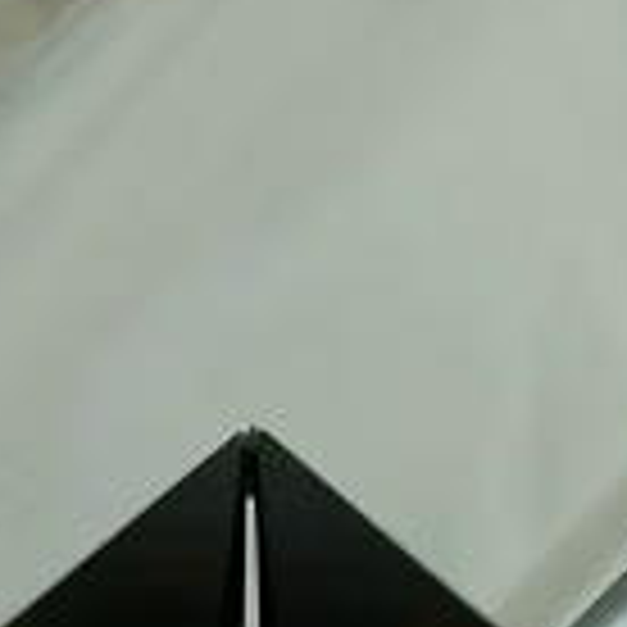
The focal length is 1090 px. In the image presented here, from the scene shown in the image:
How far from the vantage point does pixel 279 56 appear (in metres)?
0.318

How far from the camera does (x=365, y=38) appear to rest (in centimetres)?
33.2

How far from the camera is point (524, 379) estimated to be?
37.0cm

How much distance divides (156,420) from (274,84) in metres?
0.103

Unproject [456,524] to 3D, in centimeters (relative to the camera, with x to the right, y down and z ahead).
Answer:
(4.6, 6.9, 36.0)

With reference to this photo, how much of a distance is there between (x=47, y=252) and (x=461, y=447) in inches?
5.91

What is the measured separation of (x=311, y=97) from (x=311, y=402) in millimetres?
91

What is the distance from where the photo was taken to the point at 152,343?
307mm

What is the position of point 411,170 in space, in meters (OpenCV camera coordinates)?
(0.030, -0.045, 0.344)

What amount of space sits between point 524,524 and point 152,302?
15.3 centimetres

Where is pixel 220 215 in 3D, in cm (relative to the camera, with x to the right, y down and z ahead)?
(-2.7, -2.8, 31.4)

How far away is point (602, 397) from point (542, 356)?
30 mm

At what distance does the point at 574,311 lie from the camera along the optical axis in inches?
14.87

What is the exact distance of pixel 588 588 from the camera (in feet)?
1.272

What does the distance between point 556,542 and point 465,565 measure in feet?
0.120

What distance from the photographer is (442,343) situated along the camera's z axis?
354mm

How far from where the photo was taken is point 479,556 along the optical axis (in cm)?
36.6

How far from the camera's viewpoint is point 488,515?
366mm
